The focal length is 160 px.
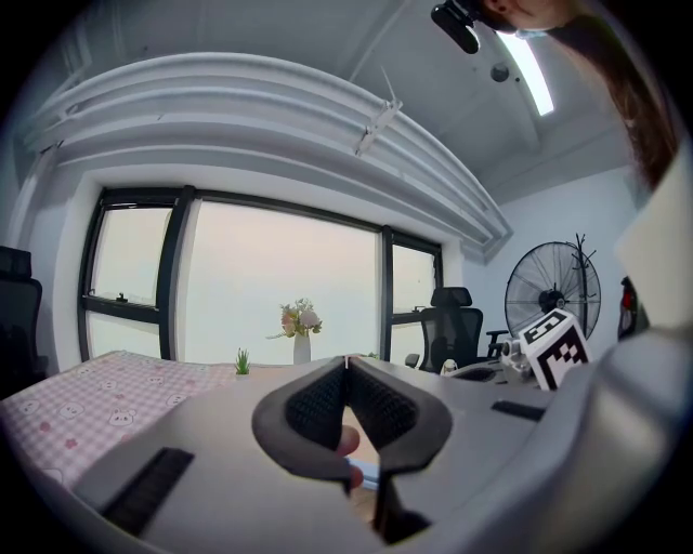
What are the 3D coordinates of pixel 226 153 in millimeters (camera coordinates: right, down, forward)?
(-730, -757, 723)

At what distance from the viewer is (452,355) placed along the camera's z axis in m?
1.120

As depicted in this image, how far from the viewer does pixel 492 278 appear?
6.708ft

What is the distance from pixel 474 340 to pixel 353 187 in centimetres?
153.4

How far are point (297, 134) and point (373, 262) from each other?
3.858 ft

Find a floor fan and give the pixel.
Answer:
(552, 285)

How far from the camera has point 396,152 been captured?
2.909 ft

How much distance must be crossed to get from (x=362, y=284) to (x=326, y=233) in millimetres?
543

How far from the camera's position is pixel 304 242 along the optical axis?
1257 millimetres

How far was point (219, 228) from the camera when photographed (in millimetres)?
982

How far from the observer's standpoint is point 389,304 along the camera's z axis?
145.9 centimetres

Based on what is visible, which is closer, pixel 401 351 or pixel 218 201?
pixel 218 201

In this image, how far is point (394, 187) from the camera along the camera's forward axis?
125.7 cm

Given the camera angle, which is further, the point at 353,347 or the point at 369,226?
the point at 369,226

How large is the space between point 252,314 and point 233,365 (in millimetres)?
455

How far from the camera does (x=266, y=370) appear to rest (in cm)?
63.8

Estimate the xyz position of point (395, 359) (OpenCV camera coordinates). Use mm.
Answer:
(488, 824, 1477)

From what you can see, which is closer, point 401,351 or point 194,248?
point 194,248
